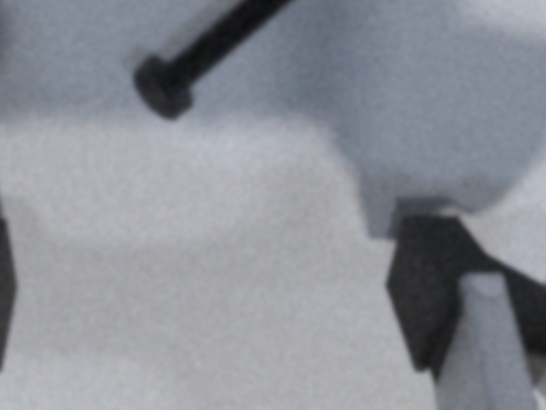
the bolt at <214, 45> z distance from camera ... 12 cm
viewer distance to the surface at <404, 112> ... 14 cm
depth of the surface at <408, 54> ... 13 cm
